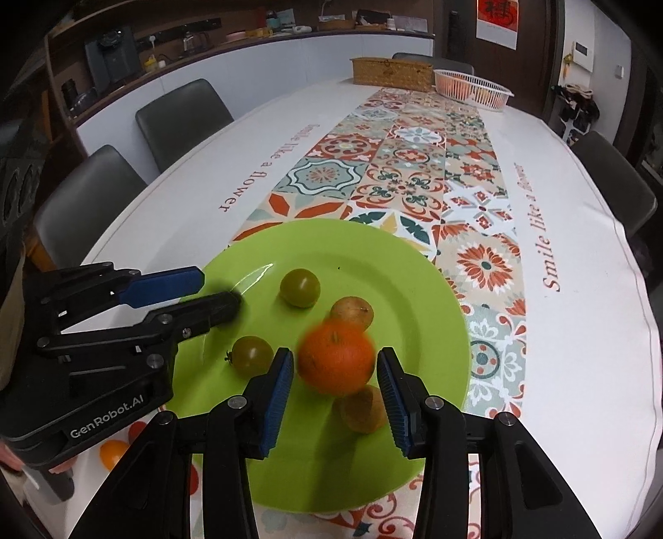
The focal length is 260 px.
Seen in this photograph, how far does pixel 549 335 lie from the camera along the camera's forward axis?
161 mm

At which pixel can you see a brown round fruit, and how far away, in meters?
[352, 312], 0.159 meters

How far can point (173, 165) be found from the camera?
1.307 feet

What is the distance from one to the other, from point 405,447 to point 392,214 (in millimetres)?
226

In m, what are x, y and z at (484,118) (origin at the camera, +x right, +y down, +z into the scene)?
(0.375, -0.421, 0.460)

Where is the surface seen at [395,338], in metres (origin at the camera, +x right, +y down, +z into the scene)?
(0.041, 0.036, 0.169)

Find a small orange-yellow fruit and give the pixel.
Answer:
(113, 452)

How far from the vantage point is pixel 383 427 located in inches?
5.19

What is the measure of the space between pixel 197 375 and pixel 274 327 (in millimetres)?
68

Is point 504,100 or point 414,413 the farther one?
point 504,100

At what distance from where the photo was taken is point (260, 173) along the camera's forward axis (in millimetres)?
322

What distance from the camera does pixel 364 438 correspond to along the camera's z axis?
0.426ft

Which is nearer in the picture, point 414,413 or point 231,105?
point 414,413

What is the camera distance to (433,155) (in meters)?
0.325

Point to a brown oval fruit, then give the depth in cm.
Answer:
(365, 409), 12.7 cm

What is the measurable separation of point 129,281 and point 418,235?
0.767 feet

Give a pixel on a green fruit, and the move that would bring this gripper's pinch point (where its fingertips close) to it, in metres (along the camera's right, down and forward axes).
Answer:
[299, 287], offset (-0.026, -0.035, 0.045)

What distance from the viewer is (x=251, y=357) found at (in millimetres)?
148

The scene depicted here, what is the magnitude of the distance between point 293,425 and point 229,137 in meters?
0.529

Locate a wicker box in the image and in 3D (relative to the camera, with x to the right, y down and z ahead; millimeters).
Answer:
(392, 75), at (176, -653, 579)

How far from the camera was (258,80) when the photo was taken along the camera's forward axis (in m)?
1.012

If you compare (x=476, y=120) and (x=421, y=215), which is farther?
(x=476, y=120)

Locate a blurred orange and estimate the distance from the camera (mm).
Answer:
(336, 359), 98 mm
